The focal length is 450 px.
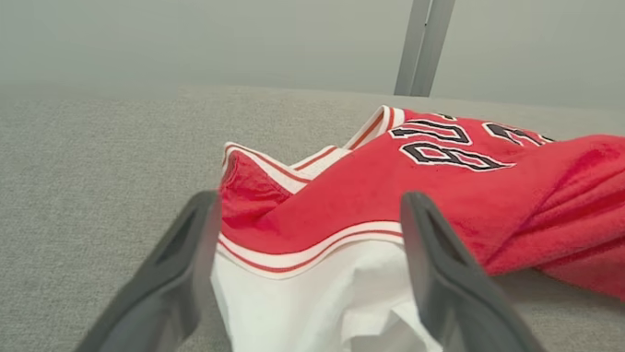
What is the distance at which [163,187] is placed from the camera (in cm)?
31.7

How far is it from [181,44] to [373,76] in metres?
0.35

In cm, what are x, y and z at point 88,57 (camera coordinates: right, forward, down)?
(-39.0, 76.5, -20.7)

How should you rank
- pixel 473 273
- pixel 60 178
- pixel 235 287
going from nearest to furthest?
pixel 473 273 → pixel 235 287 → pixel 60 178

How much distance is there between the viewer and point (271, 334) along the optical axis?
20.6 cm

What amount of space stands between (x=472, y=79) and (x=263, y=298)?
78.0 cm

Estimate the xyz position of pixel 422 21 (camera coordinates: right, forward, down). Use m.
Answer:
(0.196, 0.811, -0.276)

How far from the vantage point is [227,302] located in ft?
0.71

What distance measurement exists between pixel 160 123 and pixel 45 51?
503 mm

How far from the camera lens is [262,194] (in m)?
0.27

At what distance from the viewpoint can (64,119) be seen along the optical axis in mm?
397

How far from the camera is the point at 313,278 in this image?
225 mm

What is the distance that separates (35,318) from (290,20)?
2.176 feet

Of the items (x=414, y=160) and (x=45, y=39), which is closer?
(x=414, y=160)

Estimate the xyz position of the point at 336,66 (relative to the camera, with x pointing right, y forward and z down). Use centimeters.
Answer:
(4.5, 83.4, -20.2)

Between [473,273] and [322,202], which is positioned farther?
[322,202]

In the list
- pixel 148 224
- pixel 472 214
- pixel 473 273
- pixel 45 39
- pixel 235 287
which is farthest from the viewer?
pixel 45 39

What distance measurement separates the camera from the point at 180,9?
746 millimetres

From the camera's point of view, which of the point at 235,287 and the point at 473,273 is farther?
the point at 235,287

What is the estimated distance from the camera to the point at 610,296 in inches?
11.05

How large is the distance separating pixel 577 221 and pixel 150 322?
25.9 cm

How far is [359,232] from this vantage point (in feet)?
0.77

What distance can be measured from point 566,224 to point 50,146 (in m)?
0.37
